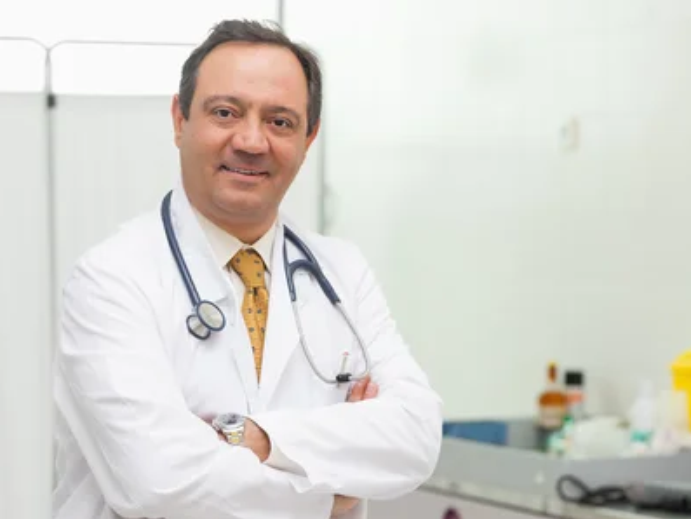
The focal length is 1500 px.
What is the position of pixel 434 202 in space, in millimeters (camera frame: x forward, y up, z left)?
(4550, 172, -270)

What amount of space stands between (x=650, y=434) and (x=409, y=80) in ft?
5.16

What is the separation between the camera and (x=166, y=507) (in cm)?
172

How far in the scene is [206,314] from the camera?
1.85 m

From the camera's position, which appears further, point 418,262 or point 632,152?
point 418,262

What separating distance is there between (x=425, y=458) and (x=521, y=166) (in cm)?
229

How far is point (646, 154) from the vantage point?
373 centimetres

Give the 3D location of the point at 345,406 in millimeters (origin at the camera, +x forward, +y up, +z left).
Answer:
(1887, -186, 0)

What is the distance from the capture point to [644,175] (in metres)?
3.73

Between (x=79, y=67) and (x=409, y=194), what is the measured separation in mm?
1432

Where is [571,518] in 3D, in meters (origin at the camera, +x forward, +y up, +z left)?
(2.95, -0.51, -0.45)

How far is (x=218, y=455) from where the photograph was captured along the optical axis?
68.7 inches

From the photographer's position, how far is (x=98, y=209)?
3.33m

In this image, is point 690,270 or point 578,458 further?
point 690,270

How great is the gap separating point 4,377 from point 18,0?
147 cm

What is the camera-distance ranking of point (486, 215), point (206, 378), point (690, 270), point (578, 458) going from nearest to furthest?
1. point (206, 378)
2. point (578, 458)
3. point (690, 270)
4. point (486, 215)

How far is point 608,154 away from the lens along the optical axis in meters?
3.86

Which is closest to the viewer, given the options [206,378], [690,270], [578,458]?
[206,378]

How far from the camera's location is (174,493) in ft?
5.62

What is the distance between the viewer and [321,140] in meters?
3.77

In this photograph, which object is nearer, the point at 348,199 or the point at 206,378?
the point at 206,378

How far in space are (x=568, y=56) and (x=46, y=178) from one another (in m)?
1.49

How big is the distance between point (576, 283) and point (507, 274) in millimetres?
314
